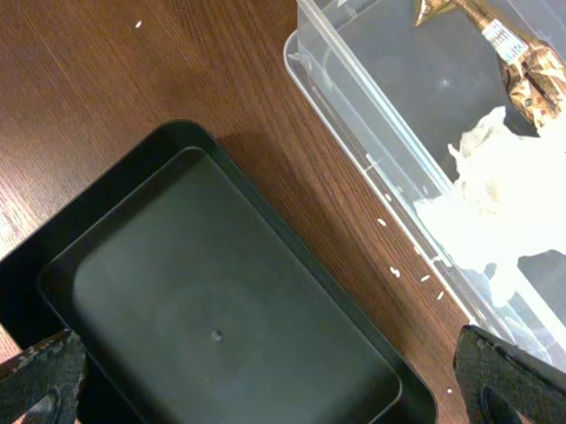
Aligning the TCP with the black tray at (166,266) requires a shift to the left.
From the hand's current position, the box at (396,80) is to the right.
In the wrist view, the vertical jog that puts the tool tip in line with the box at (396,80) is 1.3 inches up.
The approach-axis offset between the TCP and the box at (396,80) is 9.7 inches.
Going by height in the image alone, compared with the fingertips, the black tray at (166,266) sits higher.
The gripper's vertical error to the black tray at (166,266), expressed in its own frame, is 3.7 inches down.
